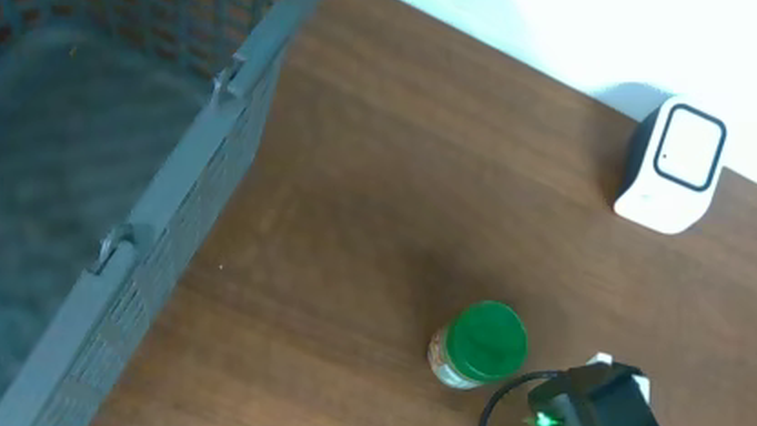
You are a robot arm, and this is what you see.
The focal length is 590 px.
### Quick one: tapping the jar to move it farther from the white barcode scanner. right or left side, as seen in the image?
right

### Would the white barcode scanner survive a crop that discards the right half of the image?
no

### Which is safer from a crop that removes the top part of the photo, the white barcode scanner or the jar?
the jar

